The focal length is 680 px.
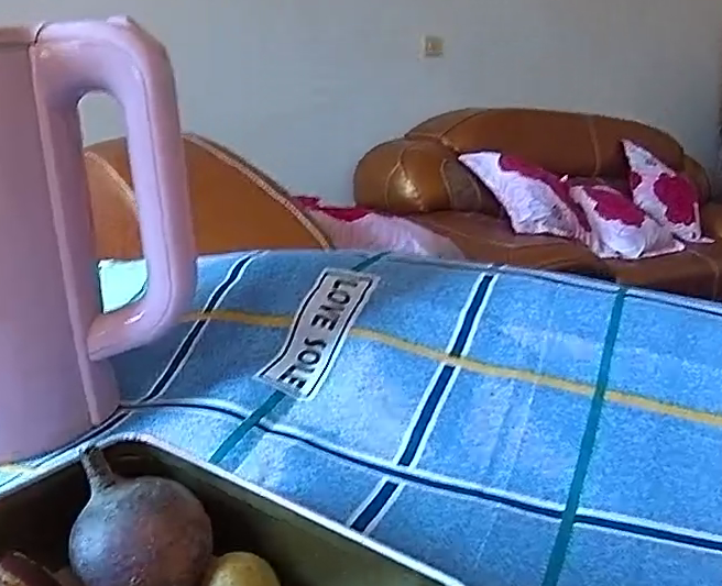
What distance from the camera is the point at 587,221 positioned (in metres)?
2.341

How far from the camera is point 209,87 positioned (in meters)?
2.249

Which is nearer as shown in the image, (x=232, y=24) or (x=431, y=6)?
(x=232, y=24)

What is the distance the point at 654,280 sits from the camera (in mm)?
2206

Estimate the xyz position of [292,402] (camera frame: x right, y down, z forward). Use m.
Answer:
(-0.035, 0.056, 0.339)

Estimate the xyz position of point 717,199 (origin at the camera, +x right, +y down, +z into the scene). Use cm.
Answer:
(215.7, -65.1, 367.1)

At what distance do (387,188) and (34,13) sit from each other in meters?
1.348

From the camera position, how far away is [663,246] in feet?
8.055

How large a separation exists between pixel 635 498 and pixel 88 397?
0.885 feet

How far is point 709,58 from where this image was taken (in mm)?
3697

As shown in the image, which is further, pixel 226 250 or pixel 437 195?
pixel 437 195

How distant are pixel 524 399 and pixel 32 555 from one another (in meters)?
0.233

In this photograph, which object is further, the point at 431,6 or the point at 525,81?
the point at 525,81

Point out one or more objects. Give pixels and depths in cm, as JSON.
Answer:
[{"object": "cloth", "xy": [720, 554], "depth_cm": 23.1}]

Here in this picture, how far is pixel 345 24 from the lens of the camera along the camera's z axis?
2.464 meters

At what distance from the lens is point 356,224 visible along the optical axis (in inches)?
58.66

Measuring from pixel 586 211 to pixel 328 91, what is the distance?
103.3cm

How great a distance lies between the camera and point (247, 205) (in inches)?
44.49
